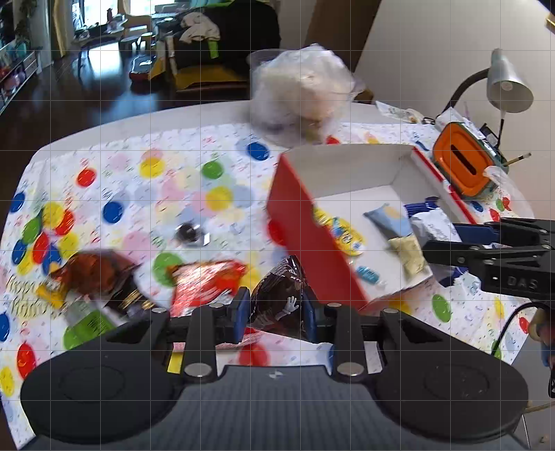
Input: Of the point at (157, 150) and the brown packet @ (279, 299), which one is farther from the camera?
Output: the point at (157, 150)
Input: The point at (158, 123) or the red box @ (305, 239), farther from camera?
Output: the point at (158, 123)
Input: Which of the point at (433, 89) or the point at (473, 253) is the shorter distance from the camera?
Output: the point at (473, 253)
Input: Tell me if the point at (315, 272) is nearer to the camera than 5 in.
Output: nope
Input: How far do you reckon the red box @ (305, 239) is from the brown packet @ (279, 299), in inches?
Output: 6.9 in
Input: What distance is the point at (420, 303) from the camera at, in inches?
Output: 13.9 in
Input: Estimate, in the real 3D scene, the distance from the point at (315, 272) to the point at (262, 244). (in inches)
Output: 3.8 in
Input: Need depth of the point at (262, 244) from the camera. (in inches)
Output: 14.3 in
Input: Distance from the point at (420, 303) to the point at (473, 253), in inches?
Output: 10.0 in
